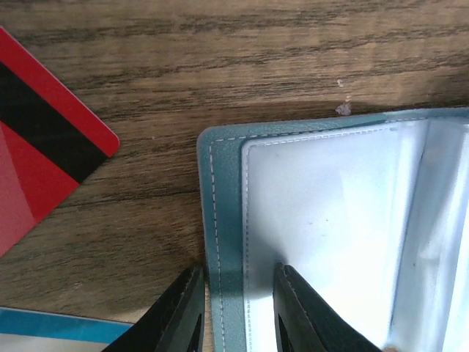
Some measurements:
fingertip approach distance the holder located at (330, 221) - 1.2 cm
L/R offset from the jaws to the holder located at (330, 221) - Right: 3.1 cm
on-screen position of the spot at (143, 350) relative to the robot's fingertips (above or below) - Below
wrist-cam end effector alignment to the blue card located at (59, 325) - Left: 5.7 cm, then down: 0.8 cm
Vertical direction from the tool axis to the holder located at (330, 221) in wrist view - Up
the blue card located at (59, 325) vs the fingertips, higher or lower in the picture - Lower
